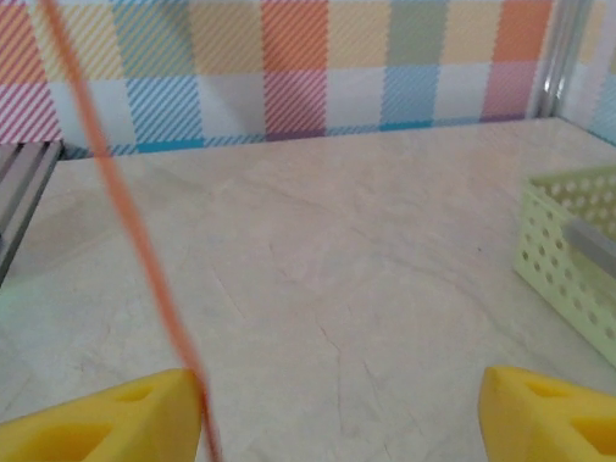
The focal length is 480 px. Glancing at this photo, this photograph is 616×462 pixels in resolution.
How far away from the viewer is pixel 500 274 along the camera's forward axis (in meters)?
0.390

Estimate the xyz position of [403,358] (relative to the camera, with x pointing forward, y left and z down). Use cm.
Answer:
(31.8, -6.3, 8.5)

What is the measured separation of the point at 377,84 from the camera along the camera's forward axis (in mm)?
682

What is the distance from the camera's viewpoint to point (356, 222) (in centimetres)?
45.9

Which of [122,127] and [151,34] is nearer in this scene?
[151,34]

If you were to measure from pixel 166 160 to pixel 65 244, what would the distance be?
0.589 ft

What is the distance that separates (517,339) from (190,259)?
26.3 cm

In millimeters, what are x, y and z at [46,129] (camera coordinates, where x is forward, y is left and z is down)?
(612, 328, -128)

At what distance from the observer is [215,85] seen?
629 mm

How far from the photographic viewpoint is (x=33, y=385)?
30.2 centimetres

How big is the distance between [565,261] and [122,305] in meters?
0.320

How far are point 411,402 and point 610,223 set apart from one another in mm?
259

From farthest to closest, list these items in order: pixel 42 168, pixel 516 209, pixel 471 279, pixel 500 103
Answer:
1. pixel 500 103
2. pixel 42 168
3. pixel 516 209
4. pixel 471 279

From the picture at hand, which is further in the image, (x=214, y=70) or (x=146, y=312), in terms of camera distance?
(x=214, y=70)

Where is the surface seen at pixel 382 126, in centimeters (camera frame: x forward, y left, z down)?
(72.1, -11.4, -16.0)

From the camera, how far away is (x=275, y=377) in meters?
0.306

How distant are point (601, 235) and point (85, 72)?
57.6 cm

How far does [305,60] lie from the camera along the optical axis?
0.639 m

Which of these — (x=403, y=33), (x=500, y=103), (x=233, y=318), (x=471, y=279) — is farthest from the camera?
(x=500, y=103)

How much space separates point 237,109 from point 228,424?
0.469m

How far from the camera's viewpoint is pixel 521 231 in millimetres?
369

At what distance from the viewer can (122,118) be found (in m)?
0.625

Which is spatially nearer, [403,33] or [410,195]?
[410,195]
